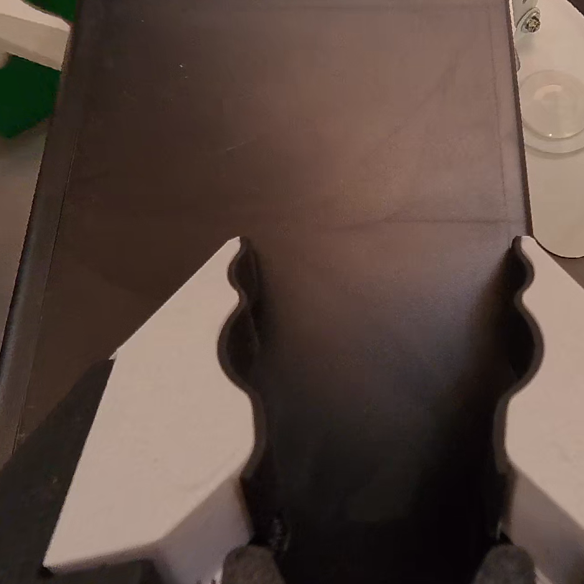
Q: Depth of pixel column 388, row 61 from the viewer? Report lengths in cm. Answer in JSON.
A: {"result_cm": 16.9}
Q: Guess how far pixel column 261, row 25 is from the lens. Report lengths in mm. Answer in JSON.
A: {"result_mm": 183}
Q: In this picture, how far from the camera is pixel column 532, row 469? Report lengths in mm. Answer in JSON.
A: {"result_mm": 65}
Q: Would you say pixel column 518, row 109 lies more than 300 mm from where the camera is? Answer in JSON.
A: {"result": false}
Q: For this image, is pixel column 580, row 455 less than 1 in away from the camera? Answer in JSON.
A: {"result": false}
